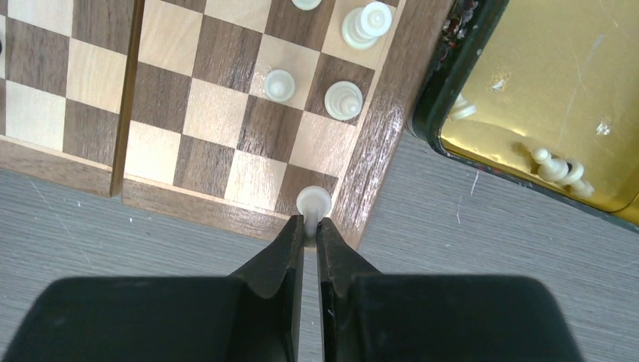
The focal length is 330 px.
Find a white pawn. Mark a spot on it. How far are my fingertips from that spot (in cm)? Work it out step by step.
Where the fingertips would meet: pixel (308, 224), depth ~ 14.9 cm
White pawn: pixel (342, 97), depth ~ 16.3 cm
Forward = object depth - fingertip depth = 16.3 - 14.9 = 1.4 cm
Right of the fingertips ~ 1.7 cm
Down from the fingertips ~ -6.2 cm
Distance = sqrt(forward**2 + right**2 + down**2) = sqrt(1.4**2 + 1.7**2 + (-6.2)**2) = 6.6 cm
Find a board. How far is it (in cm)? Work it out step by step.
Position in the image: (229, 150)
Edges: (133, 99), (403, 124)
Apparent size = sqrt((403 - 133)**2 + (124 - 99)**2) = 271 px
True size ~ 14.4 cm
Distance from the camera = focal length * true size / apparent size = 330 * 14.4 / 271 = 17.5 cm
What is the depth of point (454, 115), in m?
0.184
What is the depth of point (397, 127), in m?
0.179
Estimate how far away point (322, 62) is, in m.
0.166
